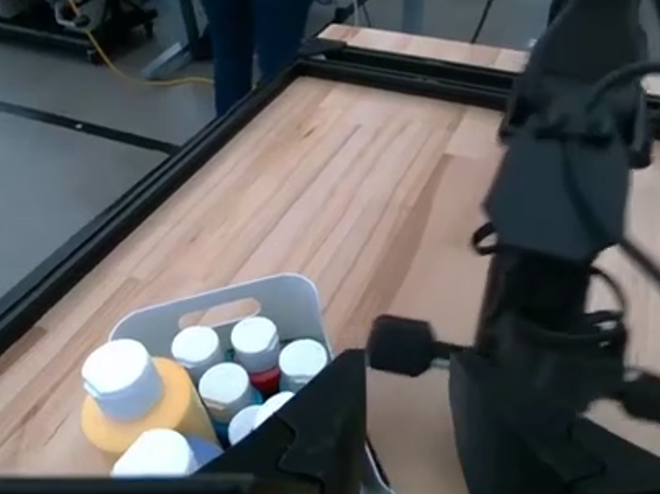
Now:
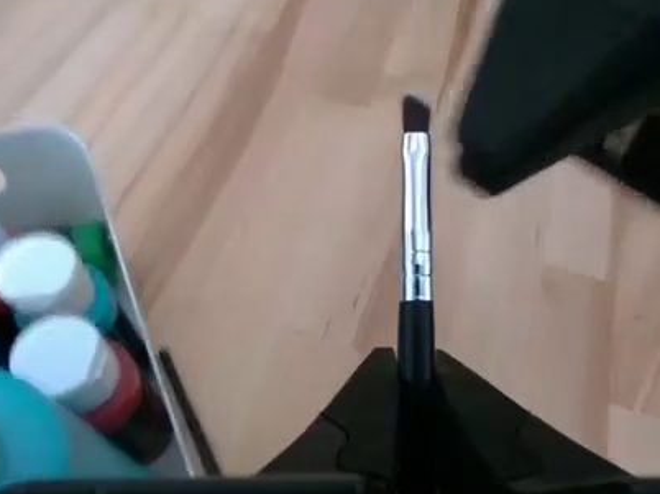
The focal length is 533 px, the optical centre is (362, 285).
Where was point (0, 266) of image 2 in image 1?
[282, 357]
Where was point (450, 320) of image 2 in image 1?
hidden
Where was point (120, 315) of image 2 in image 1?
hidden
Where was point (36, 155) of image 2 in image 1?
[283, 292]
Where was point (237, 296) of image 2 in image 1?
[398, 393]
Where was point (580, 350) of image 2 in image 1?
out of view
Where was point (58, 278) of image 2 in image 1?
[317, 364]
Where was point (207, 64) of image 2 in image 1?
[370, 229]
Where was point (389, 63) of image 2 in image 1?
hidden
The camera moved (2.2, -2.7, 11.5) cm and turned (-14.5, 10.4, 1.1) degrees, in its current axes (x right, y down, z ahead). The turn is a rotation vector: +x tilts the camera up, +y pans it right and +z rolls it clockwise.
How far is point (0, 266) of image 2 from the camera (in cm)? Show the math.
Same point in image 1: (282, 357)
Lens distortion: small
Without the rotation = (282, 357) rotated by (14.5, -10.4, -1.1) degrees = (179, 224)
Shift in x = 179 − 0 = 179 px
Pixels from centre = 179 − 362 = -183 px
Depth = (focal length × move right − pixels from centre × move ahead) / shift = (533 × 2.2 − (-183) × 11.5) / 179 = (1172.6 − (-2104.5)) / 179 = 3277.1 / 179 = 18.3 cm
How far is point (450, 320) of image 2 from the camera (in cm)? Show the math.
Same point in image 1: hidden, so can't triangulate
Depth by eye ≈ 30.2 cm
